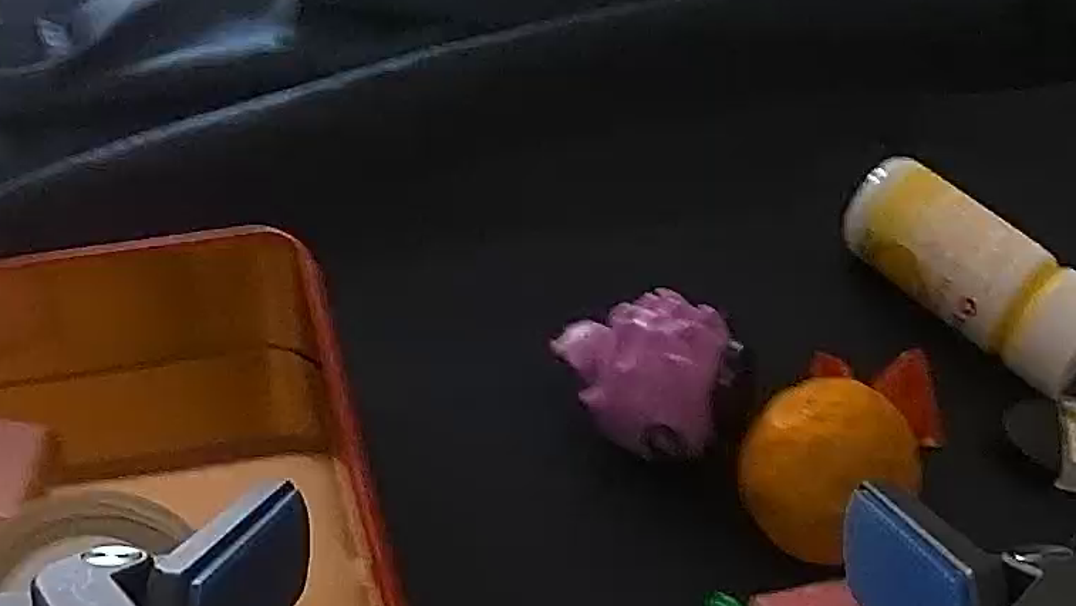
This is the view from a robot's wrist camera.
To place the orange at pixel (822, 440) at the bottle at pixel (988, 279), the robot would have to move it horizontally to the right in the image.
Toward the orange at pixel (822, 440), the bottle at pixel (988, 279) must move in the image in this vertical direction: down.
Which way the purple spiky toy at pixel (657, 370) moves to reach the bottle at pixel (988, 279), left or right in the image: right.
Vertical direction in the photo, the purple spiky toy at pixel (657, 370) to the bottle at pixel (988, 279): up.
